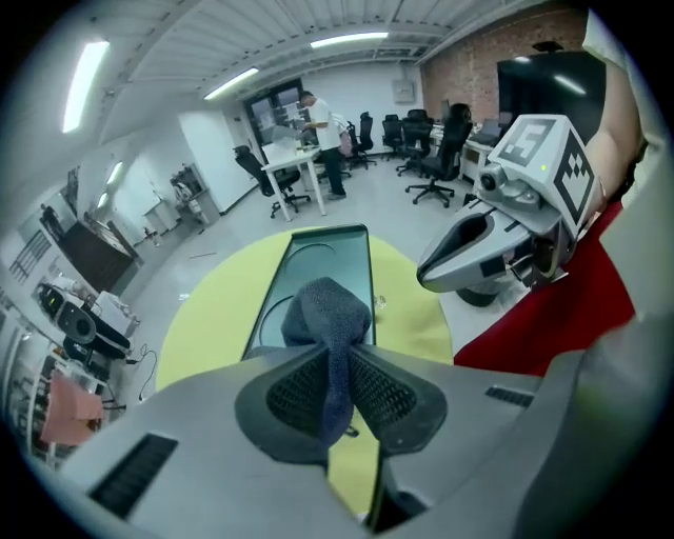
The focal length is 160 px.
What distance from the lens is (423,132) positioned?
6.552 feet

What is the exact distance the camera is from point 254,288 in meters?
0.337

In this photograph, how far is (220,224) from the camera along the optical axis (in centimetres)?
273.3

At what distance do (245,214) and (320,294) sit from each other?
3.301m

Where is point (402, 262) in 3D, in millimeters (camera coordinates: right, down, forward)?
(131, -8, 293)

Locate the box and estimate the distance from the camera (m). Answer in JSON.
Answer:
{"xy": [328, 263], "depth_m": 0.236}

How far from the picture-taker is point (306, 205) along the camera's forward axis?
2.343 metres

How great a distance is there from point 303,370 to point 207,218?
12.967ft

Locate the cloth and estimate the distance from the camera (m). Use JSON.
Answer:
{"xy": [328, 315], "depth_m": 0.102}

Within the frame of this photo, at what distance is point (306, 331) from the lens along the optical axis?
10.5cm

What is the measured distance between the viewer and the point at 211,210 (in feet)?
9.328

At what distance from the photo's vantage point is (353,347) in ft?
0.302

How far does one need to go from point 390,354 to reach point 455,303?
3.888 feet

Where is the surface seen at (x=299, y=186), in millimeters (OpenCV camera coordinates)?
(-711, -1641, 3039)

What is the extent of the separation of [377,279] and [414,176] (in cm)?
318.3

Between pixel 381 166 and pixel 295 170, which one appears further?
pixel 381 166

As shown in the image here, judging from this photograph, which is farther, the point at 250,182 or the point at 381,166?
the point at 250,182

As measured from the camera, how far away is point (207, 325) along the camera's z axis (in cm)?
28.9

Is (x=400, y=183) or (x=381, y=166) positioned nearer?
(x=400, y=183)
